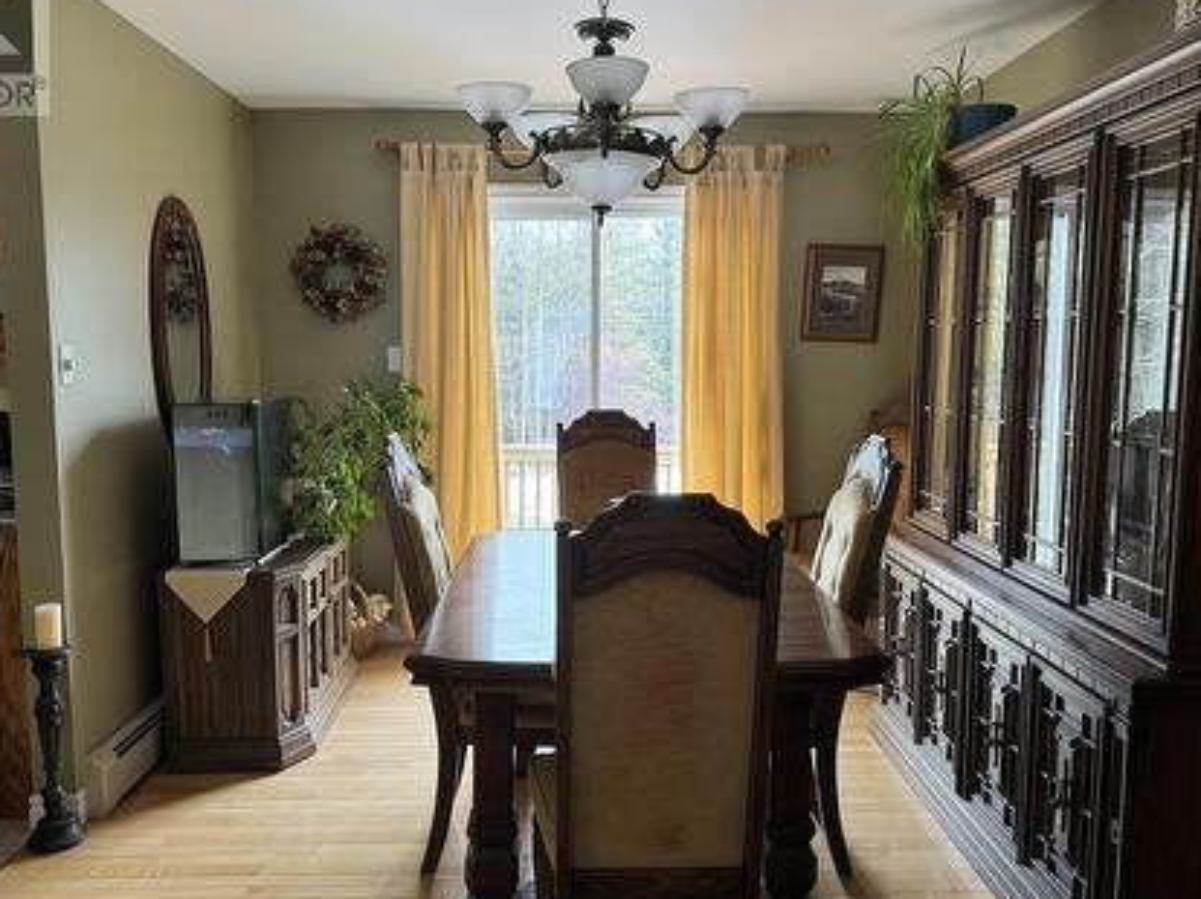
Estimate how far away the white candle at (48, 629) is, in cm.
282.8
